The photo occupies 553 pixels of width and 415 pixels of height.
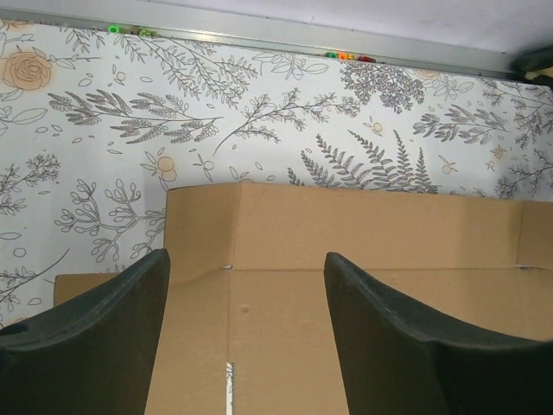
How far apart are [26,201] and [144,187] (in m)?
0.070

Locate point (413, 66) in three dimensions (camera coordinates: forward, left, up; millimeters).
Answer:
(346, -124, 129)

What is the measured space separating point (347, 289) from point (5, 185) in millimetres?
212

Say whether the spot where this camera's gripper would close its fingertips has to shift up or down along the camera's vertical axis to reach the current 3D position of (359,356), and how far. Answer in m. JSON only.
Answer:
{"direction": "down", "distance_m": 0.021}

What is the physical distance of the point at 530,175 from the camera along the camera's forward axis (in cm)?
36.1

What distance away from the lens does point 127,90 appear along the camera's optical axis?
246 millimetres

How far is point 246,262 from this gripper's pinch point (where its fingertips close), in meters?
0.107

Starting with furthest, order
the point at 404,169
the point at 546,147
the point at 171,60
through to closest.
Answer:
the point at 546,147
the point at 404,169
the point at 171,60

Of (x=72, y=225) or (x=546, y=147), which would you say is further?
(x=546, y=147)

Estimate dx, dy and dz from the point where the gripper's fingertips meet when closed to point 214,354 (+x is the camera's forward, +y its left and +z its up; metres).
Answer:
(0.089, 0.029, -0.075)

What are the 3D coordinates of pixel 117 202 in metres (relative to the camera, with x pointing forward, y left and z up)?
(0.232, 0.102, 0.003)

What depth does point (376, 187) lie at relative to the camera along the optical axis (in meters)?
0.301

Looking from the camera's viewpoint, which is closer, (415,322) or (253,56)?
(415,322)

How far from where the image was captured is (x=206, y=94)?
10.44 inches

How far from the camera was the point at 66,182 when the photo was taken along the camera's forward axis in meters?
0.224

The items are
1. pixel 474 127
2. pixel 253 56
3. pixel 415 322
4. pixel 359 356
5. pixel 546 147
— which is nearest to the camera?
pixel 415 322

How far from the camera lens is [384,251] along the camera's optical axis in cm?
29.0

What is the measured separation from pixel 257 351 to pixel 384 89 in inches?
9.19

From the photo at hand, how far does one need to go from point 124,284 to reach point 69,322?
26 millimetres

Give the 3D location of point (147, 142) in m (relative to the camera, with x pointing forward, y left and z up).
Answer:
(0.245, 0.087, 0.044)

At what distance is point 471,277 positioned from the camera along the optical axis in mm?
318

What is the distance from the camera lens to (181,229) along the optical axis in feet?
0.689

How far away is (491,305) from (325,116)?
21.1 cm

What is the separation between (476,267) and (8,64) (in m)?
0.379

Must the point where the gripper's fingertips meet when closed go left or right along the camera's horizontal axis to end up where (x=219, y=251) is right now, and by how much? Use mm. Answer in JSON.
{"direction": "left", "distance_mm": 25}

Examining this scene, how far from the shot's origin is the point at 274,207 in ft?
0.829

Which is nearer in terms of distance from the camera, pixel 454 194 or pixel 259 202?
pixel 259 202
